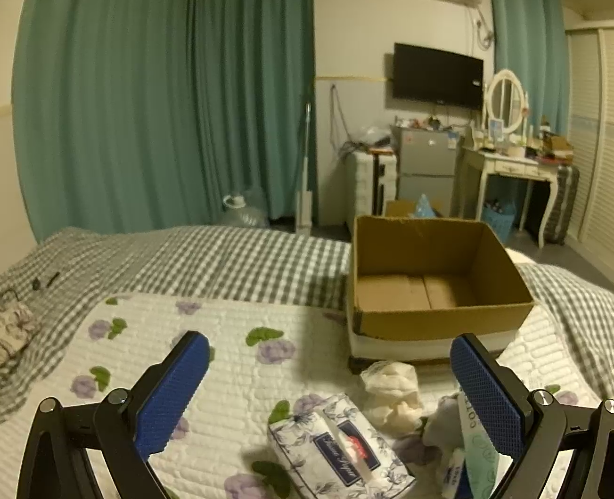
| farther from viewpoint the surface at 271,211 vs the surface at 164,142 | the surface at 271,211 |
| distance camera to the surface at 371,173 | 172 cm |
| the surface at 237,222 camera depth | 165 cm |
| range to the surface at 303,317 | 41 cm |
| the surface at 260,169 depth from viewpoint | 221 cm |
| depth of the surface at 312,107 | 196 cm |
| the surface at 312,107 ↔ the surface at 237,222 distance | 103 cm |
